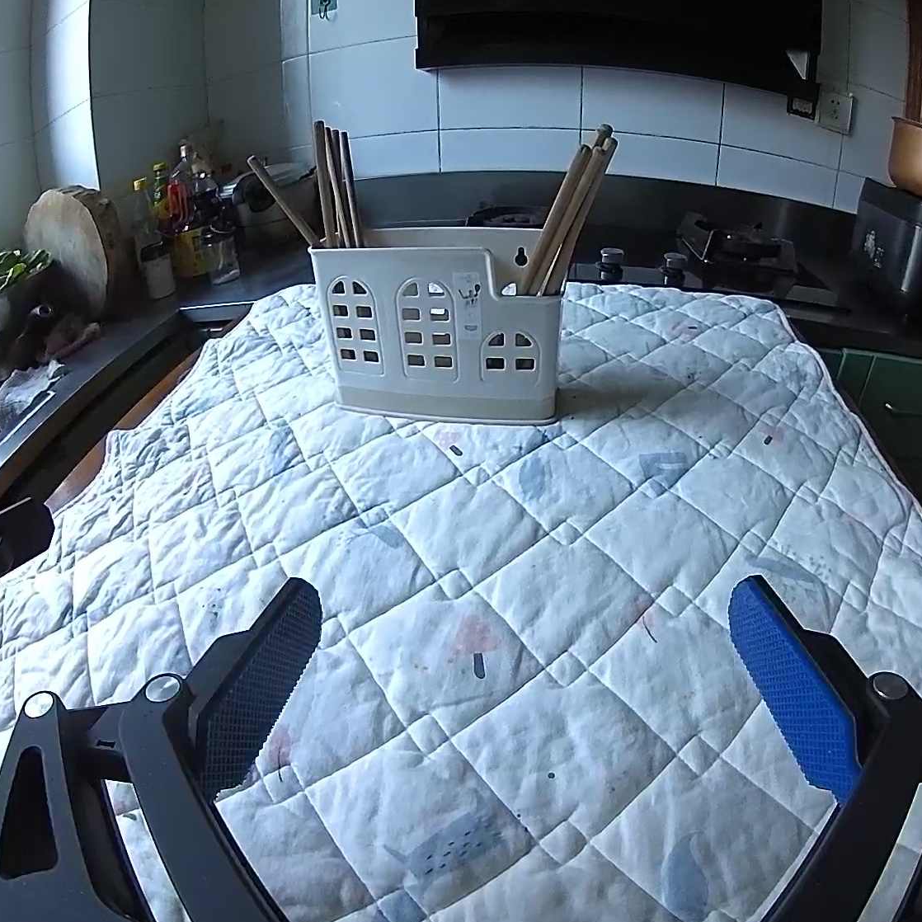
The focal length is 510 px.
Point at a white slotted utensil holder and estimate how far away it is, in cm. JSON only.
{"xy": [424, 334], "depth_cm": 36.3}
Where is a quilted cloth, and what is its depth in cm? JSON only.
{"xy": [524, 740], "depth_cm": 20.1}
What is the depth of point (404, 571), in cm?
28.2
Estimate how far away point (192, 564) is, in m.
0.275
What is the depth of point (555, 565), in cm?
28.7
